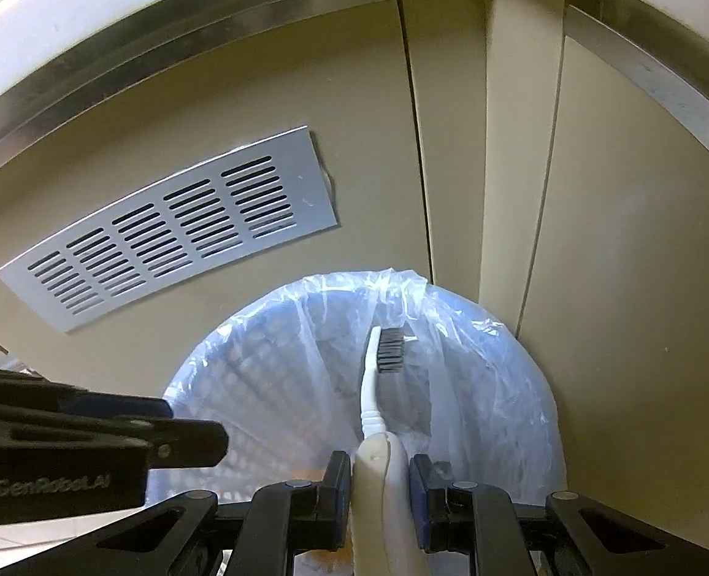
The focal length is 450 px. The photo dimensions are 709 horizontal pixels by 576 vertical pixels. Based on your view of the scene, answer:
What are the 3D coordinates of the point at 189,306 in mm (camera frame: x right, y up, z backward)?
(-121, -11, -324)

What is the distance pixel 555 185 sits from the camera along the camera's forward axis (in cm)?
20.5

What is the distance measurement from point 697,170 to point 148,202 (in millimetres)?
263

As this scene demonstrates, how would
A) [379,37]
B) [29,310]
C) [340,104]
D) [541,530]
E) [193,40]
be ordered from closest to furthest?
[541,530] < [193,40] < [379,37] < [340,104] < [29,310]

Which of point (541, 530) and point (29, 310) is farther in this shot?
point (29, 310)

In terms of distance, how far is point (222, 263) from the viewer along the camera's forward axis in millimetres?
302

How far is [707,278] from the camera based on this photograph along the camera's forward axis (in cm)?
11.4

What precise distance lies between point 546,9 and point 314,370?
27.2 cm

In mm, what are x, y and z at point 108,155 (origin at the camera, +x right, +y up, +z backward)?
(-133, 76, -217)

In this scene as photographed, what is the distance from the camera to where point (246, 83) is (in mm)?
212

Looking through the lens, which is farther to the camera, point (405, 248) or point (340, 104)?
point (405, 248)

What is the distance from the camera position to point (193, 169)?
0.24 meters

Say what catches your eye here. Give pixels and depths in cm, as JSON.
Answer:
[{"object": "bin", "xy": [233, 384], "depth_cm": 30.6}]

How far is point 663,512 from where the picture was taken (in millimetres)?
157

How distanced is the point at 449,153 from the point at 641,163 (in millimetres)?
156

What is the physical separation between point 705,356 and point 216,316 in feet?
1.03

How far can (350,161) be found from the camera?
268 millimetres

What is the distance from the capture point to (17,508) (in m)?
0.07
